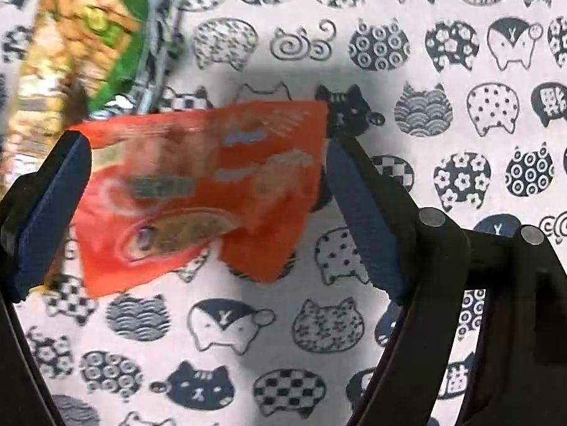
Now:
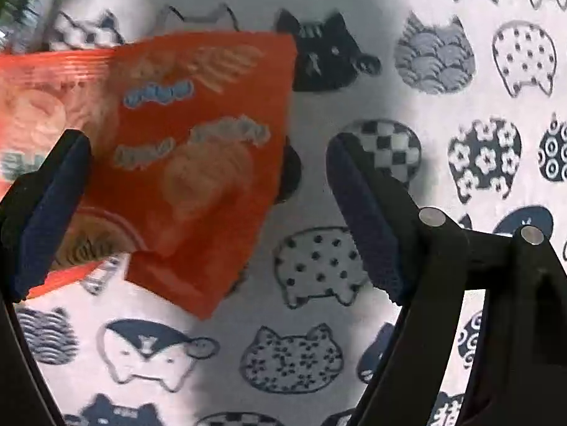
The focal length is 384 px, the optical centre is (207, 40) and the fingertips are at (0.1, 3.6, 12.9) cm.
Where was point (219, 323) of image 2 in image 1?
[277, 297]
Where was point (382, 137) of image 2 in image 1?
[386, 167]
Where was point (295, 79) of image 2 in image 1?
[327, 130]
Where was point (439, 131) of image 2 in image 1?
[427, 162]
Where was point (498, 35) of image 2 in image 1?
[471, 93]
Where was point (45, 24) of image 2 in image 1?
[157, 94]
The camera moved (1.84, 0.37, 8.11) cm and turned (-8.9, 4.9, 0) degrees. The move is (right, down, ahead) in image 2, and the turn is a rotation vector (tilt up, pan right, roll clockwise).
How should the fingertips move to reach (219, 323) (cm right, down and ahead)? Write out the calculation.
In image 1: (277, 297)
Lens distortion: large, but it mostly cancels out here
With the camera's turn undone = (277, 297) rotated by (8.9, -4.9, 0) degrees = (239, 216)
Shift in y = 216 - 323 = -107 px
Pixels from centre = 216 - 40 = 176 px
Depth = (focal length * move down - pixels from centre * move ahead) / shift = (384 * 0.37 - 176 * 8.11) / (-107) = (142.08 - 1427.36) / (-107) = -1285.28 / (-107) = 12.0 cm
Right of the camera ~ 0.5 cm
Down from the camera ~ 11.0 cm
Offset = (right, down, depth) - fingertips = (0.5, 11.0, 12.0) - (0.1, 3.6, 12.9) = (0.4, 7.4, -0.9) cm
Would the fingertips close on that exact spot? no
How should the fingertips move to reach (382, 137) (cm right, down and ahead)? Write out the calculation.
In image 1: (386, 167)
Lens distortion: too large to triangulate
Depth by eye ~ 13.9 cm
Right of the camera ~ 7.0 cm
Down from the camera ~ 3.9 cm
Offset = (right, down, depth) - fingertips = (7.0, 3.9, 13.9) - (0.1, 3.6, 12.9) = (6.9, 0.3, 1.0) cm
Would the fingertips close on that exact spot? no
